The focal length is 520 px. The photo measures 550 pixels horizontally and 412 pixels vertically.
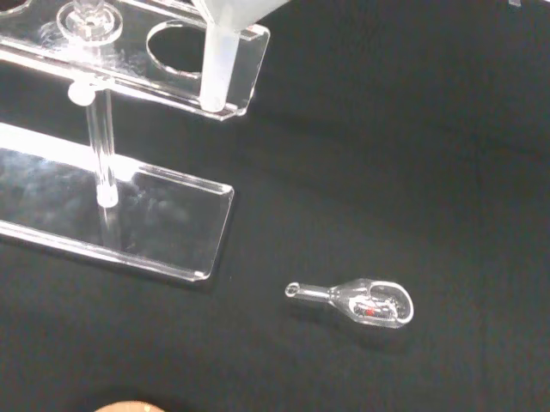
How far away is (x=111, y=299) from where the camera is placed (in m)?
0.403

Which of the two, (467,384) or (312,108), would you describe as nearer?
(467,384)

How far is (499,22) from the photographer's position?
0.733 metres

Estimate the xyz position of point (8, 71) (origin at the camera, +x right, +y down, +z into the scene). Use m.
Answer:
(-0.256, -0.129, 0.504)

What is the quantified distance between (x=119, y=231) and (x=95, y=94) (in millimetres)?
132

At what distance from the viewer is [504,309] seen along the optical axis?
0.472 metres

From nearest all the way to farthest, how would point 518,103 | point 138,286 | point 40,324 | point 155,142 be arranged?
point 40,324
point 138,286
point 155,142
point 518,103

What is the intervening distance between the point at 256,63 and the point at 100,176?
0.562 ft

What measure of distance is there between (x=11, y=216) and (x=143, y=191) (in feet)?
0.341

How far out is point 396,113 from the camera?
1.926 feet

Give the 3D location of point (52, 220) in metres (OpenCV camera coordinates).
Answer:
(-0.182, 0.011, 0.428)

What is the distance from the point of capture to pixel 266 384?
39.2 cm

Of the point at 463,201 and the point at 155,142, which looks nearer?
the point at 155,142

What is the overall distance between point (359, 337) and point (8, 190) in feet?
1.024

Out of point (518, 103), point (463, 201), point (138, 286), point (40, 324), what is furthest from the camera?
point (518, 103)

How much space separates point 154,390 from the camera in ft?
1.226

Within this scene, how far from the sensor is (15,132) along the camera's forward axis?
46.8 centimetres

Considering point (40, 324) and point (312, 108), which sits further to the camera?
point (312, 108)

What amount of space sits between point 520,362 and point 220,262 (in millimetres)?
266

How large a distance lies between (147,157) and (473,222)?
320 mm

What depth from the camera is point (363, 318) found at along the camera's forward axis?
1.424ft

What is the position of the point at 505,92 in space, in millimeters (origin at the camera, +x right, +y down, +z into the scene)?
(279, -141, 648)

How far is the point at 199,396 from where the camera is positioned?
37.8 cm
